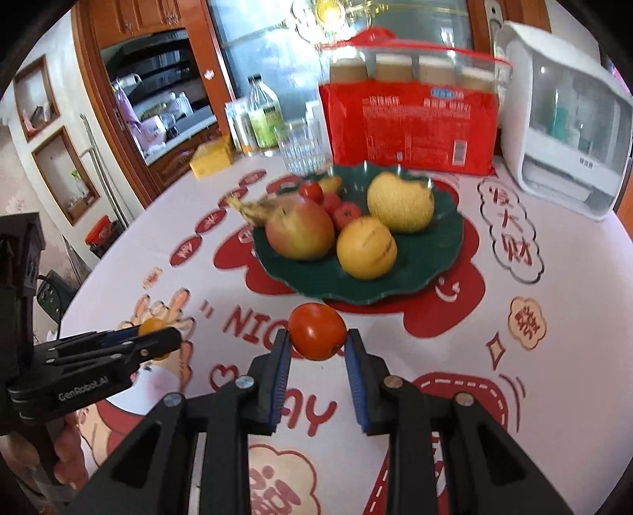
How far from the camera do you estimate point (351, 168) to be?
0.334m

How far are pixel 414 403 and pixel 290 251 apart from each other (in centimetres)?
18.3

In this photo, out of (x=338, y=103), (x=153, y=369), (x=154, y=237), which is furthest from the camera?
(x=154, y=237)

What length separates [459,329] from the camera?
0.581 feet

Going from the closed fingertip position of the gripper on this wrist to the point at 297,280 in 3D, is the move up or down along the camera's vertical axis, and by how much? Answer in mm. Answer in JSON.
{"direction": "up", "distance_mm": 30}

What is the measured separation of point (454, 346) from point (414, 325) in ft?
0.130

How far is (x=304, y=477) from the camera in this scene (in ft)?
0.412

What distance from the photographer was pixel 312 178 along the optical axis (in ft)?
1.096

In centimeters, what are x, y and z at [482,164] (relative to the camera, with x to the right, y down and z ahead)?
(26.8, -17.5, 29.8)

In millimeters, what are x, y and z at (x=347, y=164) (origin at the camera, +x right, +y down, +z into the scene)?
(50, -183, 380)

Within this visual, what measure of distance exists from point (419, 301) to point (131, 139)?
53.79 inches

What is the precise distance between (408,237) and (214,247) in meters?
0.248

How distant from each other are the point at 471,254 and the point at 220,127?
711mm

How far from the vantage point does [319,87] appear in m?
0.294

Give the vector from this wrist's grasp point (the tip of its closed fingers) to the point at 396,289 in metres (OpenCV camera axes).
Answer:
(0.062, -0.023, 0.058)

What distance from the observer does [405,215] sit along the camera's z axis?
21.8 cm

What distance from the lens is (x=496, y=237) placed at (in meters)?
0.232

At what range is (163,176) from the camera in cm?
111.2

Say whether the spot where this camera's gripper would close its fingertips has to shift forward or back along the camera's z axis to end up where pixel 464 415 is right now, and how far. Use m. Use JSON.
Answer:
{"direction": "back", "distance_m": 0.076}

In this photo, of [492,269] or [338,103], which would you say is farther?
[338,103]

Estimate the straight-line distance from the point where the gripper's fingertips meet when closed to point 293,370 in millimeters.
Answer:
73

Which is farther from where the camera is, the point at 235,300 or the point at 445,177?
the point at 445,177

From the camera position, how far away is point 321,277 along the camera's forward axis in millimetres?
227

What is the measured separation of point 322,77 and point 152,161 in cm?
110.3

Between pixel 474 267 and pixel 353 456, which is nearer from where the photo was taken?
pixel 353 456

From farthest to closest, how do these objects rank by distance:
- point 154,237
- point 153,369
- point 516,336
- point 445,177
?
point 154,237, point 445,177, point 153,369, point 516,336

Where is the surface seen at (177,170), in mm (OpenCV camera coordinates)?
(-848, -615, 1194)
